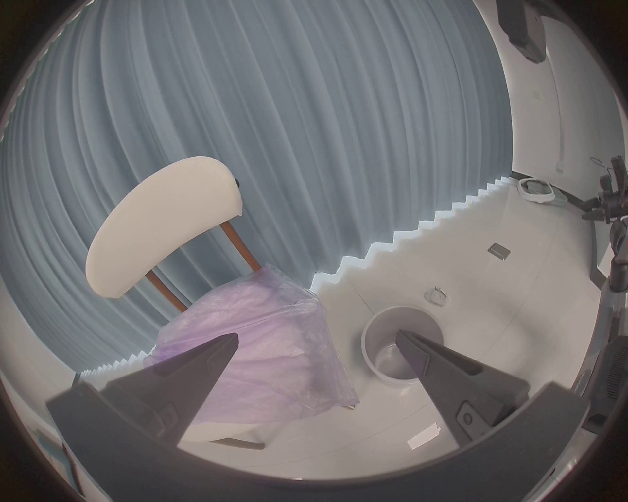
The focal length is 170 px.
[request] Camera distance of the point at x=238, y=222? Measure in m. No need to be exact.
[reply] I'd say 0.75m.
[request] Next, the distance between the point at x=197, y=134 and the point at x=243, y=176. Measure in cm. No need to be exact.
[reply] Somewhere around 26cm.
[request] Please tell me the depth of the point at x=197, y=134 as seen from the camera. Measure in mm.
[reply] 495mm or so.
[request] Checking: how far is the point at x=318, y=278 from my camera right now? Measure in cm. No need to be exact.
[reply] The depth is 111cm.
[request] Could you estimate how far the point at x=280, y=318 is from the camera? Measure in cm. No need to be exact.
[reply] I'd say 31cm.
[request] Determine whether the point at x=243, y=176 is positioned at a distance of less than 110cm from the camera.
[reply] Yes
